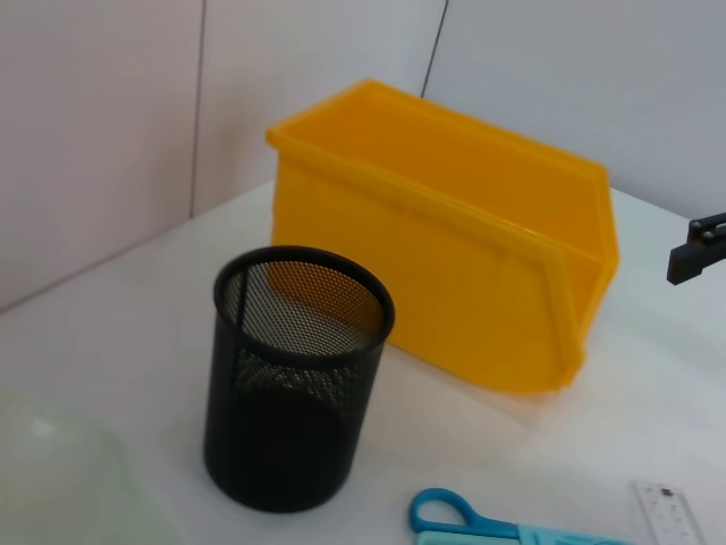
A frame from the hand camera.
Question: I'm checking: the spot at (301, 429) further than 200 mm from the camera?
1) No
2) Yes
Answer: 2

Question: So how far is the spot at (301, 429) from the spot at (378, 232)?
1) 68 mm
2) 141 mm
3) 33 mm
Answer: 2

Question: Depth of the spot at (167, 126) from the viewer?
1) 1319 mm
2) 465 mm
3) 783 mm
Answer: 2

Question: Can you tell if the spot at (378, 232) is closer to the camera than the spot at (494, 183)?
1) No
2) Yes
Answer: 2

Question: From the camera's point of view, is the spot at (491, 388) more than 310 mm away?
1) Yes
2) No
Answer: 1

